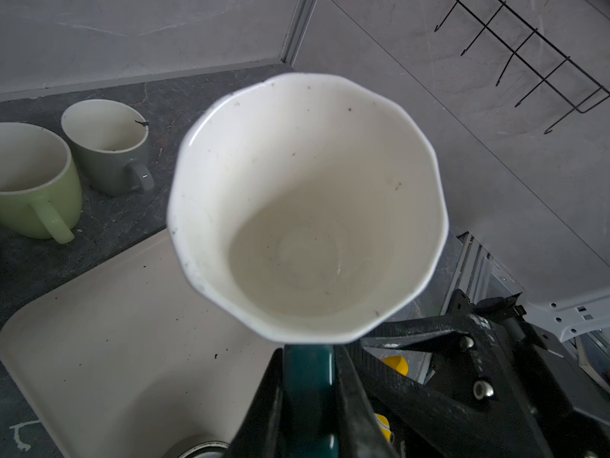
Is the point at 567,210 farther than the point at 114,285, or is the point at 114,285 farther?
the point at 567,210

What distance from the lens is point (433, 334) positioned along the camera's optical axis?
12.4 centimetres

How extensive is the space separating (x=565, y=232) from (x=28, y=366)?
3.063 feet

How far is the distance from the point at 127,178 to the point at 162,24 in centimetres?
33.7

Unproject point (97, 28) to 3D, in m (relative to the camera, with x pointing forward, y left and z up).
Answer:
(0.410, 0.337, 0.305)

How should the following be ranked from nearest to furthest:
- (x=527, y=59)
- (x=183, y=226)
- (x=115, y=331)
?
(x=183, y=226)
(x=115, y=331)
(x=527, y=59)

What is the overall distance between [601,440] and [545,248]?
2.363 feet

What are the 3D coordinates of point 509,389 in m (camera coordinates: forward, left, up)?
(0.101, -0.080, -0.059)

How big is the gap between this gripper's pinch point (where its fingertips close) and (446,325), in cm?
7.4

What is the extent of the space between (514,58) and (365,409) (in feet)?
2.29

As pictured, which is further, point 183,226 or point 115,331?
point 115,331

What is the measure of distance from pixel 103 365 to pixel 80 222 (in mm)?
171

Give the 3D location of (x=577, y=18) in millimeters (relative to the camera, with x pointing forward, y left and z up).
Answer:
(423, -481, 347)

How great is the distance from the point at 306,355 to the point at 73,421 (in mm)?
318

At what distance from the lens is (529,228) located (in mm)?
620

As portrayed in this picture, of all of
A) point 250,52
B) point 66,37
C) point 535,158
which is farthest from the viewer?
point 250,52

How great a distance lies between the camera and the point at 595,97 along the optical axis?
0.45m

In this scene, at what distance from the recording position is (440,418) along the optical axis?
0.09 m

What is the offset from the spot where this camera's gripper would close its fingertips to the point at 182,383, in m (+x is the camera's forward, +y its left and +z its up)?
(0.206, 0.141, -0.116)

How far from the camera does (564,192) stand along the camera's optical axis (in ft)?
1.79

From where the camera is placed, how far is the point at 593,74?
1.446 feet

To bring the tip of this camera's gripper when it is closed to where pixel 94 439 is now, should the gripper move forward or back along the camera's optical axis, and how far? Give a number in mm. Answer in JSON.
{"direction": "forward", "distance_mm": 159}

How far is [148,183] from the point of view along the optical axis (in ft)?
1.04

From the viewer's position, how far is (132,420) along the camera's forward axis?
0.27 metres

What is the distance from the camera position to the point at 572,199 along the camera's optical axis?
54.2 centimetres

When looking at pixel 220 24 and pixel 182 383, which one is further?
pixel 220 24

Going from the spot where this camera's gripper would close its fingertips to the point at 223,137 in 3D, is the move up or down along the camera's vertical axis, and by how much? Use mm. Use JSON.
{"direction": "up", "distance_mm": 72}
